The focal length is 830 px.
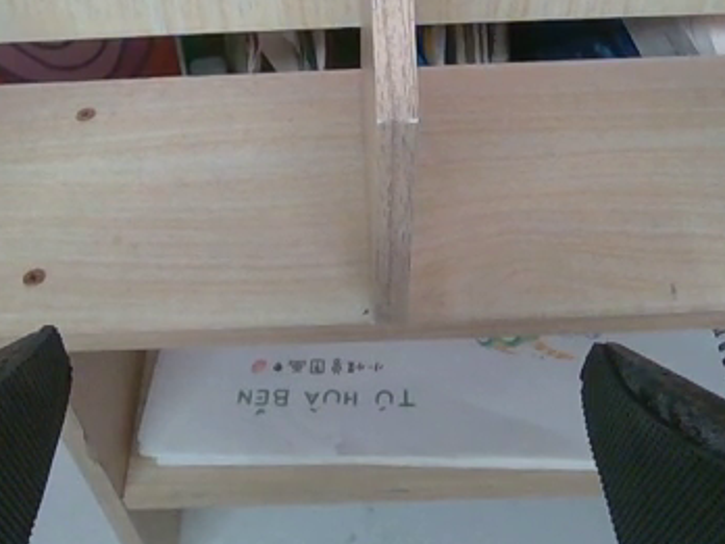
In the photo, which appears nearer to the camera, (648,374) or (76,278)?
(648,374)

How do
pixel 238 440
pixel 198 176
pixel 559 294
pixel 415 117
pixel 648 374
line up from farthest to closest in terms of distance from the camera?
pixel 238 440 → pixel 198 176 → pixel 559 294 → pixel 415 117 → pixel 648 374

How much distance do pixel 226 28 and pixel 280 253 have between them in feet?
0.36

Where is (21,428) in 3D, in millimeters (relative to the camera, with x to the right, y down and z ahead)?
(-53, 24, 126)

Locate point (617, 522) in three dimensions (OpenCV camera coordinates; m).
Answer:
(0.041, 0.041, 0.135)

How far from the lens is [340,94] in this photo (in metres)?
0.37

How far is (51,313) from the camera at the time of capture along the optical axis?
28.8cm

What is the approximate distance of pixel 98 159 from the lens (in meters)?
0.34

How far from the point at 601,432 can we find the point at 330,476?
0.821 ft

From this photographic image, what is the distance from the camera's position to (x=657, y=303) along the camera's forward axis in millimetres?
285

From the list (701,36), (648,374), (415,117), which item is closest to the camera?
(648,374)

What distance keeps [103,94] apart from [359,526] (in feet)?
0.95

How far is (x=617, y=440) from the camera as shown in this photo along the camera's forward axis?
135mm

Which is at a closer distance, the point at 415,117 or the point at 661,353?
the point at 415,117

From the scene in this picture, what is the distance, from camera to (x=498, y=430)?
1.246 feet

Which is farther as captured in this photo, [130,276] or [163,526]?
[163,526]

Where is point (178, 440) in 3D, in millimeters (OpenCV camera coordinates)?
(-86, 79, 382)

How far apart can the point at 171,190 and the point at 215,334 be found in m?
0.07

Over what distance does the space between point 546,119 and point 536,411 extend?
133 mm

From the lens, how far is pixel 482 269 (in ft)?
0.97

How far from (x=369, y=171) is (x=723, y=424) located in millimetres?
177

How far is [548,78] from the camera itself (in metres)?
0.37

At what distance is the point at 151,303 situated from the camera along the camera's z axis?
29.0cm
